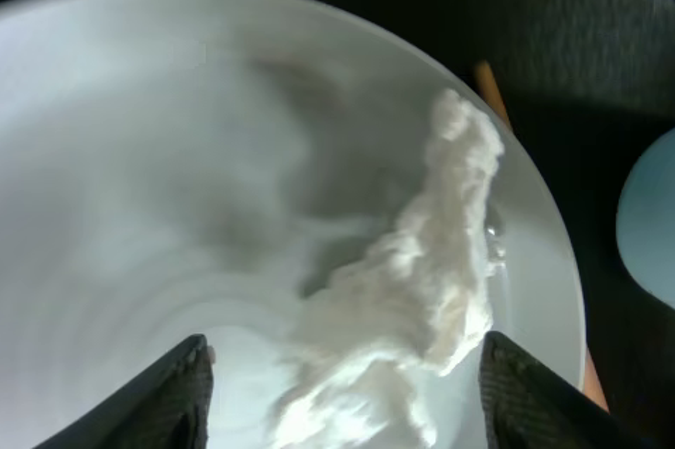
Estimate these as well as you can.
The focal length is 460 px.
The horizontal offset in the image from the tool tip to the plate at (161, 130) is 5cm left.
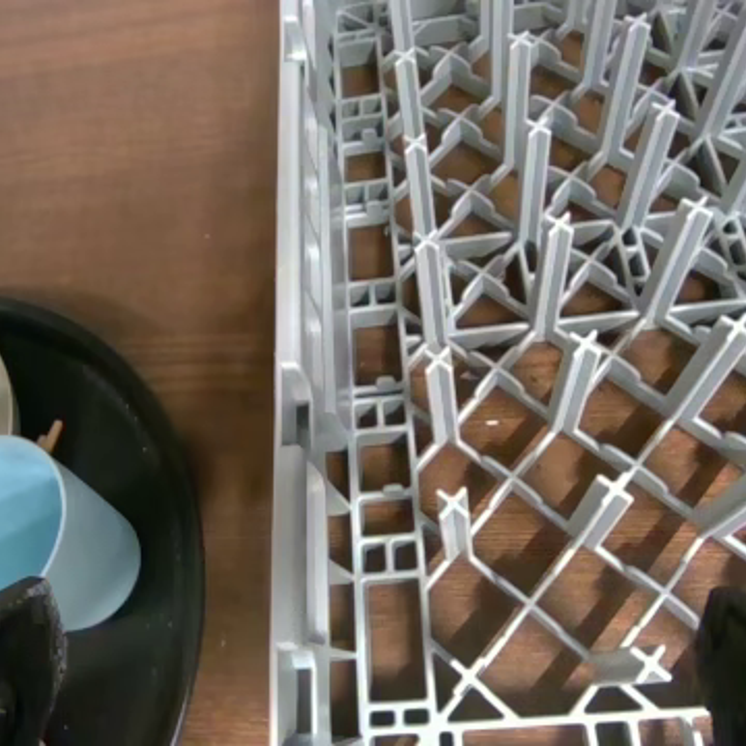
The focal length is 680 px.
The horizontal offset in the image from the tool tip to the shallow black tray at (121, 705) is 11cm left.
